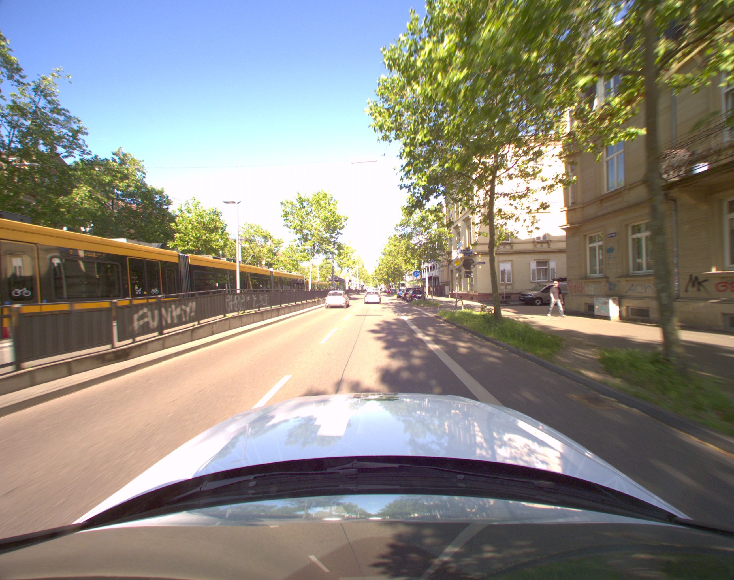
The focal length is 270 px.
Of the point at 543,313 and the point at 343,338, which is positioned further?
the point at 543,313

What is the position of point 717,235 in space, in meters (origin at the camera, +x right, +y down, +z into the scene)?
(9.67, -1.46, 7.69)

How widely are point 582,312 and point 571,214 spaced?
15.1 feet

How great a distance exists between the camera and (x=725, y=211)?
300 inches

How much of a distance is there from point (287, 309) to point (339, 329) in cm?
661

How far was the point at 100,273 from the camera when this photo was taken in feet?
37.3

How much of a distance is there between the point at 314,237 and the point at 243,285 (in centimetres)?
768

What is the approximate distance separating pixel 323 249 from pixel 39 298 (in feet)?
72.0

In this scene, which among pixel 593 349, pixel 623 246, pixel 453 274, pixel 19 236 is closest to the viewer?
pixel 593 349

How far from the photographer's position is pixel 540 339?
6.98m

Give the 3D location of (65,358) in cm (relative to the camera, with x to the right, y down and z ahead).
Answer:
(-524, 119, 469)

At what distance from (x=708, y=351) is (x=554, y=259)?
72.7 feet

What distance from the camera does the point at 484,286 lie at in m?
25.8

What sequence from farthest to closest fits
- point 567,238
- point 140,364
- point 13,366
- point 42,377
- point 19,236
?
point 567,238 > point 19,236 > point 140,364 > point 42,377 > point 13,366

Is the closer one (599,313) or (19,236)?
(19,236)

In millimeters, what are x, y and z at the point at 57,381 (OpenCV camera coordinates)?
(-4995, 1462, 4365)

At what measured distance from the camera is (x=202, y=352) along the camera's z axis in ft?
22.4

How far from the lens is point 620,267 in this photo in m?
10.9

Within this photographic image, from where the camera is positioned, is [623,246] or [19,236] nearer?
[19,236]

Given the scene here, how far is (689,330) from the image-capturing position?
26.4 feet

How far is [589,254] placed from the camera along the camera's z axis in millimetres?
12709

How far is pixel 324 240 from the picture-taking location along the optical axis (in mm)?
26606

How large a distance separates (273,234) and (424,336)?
62177mm
